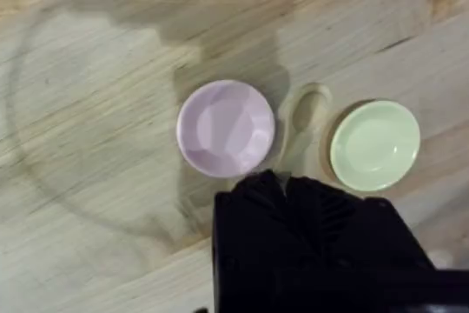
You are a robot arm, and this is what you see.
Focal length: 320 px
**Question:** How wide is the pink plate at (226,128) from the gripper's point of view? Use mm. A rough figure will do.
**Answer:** about 80 mm

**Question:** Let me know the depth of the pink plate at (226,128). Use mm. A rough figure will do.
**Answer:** about 259 mm

